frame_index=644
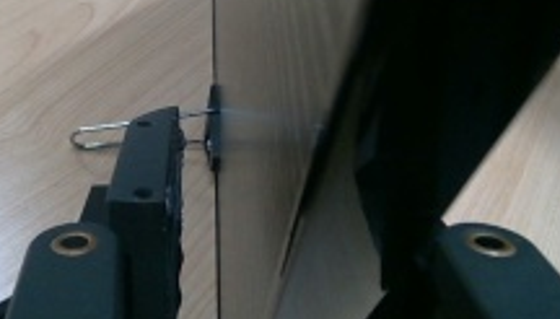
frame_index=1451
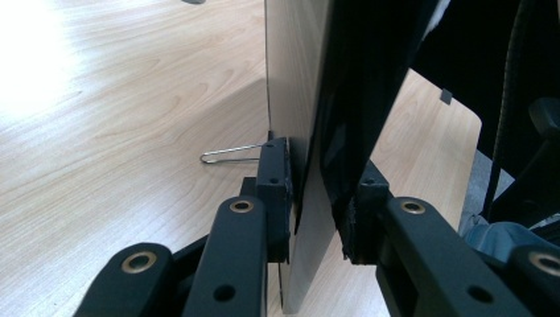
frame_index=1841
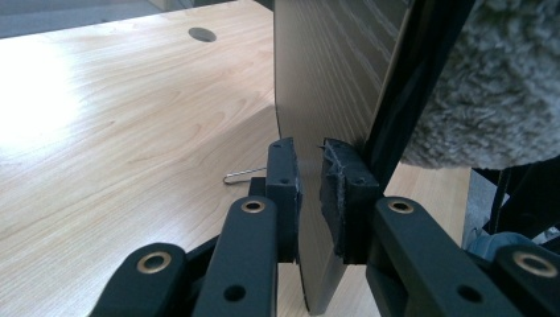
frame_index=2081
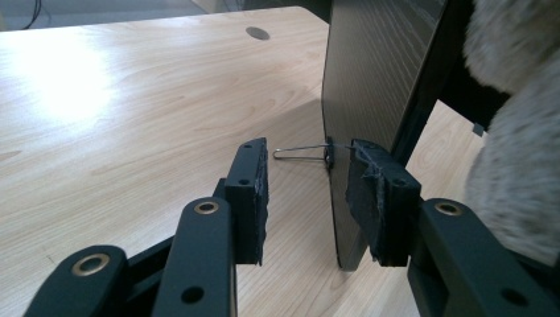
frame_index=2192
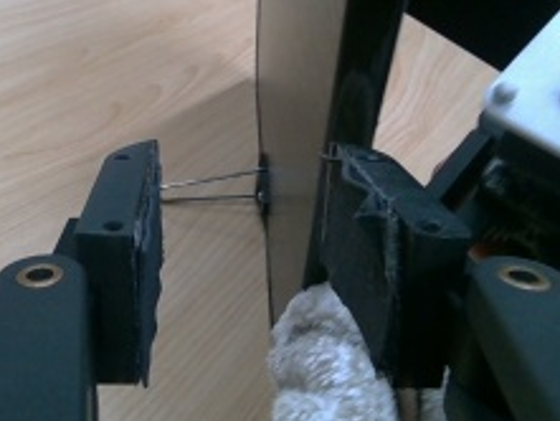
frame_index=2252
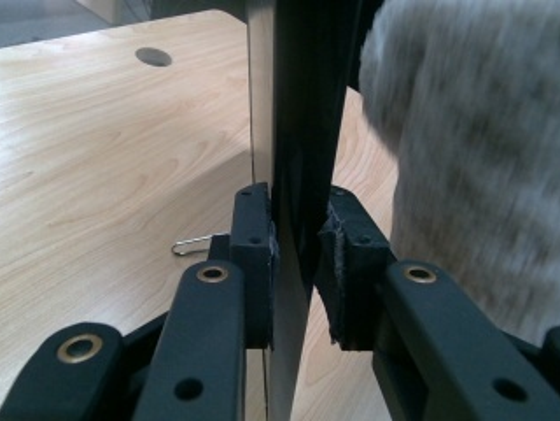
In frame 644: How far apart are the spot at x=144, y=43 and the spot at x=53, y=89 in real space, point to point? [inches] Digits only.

2.6

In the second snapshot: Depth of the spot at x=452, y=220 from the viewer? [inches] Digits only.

14.0

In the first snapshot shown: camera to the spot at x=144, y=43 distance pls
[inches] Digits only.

12.6

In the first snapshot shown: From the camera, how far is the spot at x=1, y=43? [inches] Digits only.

10.9

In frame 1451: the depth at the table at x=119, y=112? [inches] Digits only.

11.4

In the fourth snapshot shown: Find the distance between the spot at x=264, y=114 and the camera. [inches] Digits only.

15.7

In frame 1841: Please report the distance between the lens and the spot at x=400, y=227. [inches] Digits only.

2.6

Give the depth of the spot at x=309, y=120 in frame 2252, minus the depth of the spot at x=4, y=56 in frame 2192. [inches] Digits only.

-11.6

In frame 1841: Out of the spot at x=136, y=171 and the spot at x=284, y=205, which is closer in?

spot at x=284, y=205

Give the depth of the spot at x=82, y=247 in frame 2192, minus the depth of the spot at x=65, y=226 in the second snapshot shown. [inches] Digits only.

-5.5

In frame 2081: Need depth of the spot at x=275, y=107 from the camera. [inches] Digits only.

16.5

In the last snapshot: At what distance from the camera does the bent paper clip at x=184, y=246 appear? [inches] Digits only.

12.4

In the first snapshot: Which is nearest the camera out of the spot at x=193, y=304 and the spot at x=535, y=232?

spot at x=193, y=304

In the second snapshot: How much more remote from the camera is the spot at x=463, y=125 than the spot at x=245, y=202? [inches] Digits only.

16.6

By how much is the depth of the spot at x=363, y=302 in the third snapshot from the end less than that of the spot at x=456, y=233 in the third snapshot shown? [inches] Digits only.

4.4

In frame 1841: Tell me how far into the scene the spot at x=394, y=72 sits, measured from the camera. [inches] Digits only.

2.7

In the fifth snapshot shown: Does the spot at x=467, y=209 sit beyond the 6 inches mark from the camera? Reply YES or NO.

YES.

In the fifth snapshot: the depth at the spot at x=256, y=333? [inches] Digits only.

12.4

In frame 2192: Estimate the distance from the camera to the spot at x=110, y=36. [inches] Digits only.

17.2

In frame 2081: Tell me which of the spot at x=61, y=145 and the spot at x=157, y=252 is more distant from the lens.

spot at x=61, y=145

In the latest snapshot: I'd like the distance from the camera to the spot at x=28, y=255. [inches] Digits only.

10.3

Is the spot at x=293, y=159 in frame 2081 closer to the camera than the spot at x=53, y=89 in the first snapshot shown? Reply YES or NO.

NO.

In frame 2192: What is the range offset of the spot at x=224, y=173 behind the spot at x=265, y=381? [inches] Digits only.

3.4

